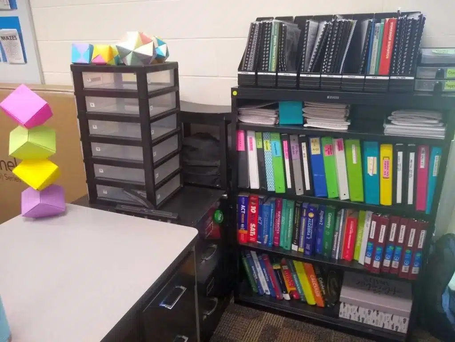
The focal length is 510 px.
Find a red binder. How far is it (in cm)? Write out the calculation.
Location: (421, 177)
Endpoints: (420, 210), (423, 145)
Size in the image = sqrt((423 - 420)**2 + (210 - 145)**2) = 65 px
Physical size ~ 28.7 cm
Distance from the camera = focal length * physical size / size in the image = 510 * 28.7 / 65 = 225.2 cm
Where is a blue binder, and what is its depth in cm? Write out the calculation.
Location: (433, 175)
Endpoints: (428, 213), (436, 147)
Size in the image = sqrt((436 - 428)**2 + (213 - 147)**2) = 66 px
Physical size ~ 28.9 cm
Distance from the camera = focal length * physical size / size in the image = 510 * 28.9 / 66 = 223.3 cm
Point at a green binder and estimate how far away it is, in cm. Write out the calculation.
Location: (354, 169)
Endpoints: (351, 139), (357, 201)
Size in the image = sqrt((357 - 351)**2 + (201 - 139)**2) = 62 px
Physical size ~ 28.8 cm
Distance from the camera = focal length * physical size / size in the image = 510 * 28.8 / 62 = 236.9 cm
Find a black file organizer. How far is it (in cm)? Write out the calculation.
Location: (142, 119)
Endpoints: (121, 66), (136, 204)
Size in the image = sqrt((136 - 121)**2 + (204 - 66)**2) = 139 px
Physical size ~ 61.7 cm
Distance from the camera = focal length * physical size / size in the image = 510 * 61.7 / 139 = 226.4 cm
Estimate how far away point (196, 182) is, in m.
2.589
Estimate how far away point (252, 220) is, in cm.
260.0
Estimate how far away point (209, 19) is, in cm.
267.9
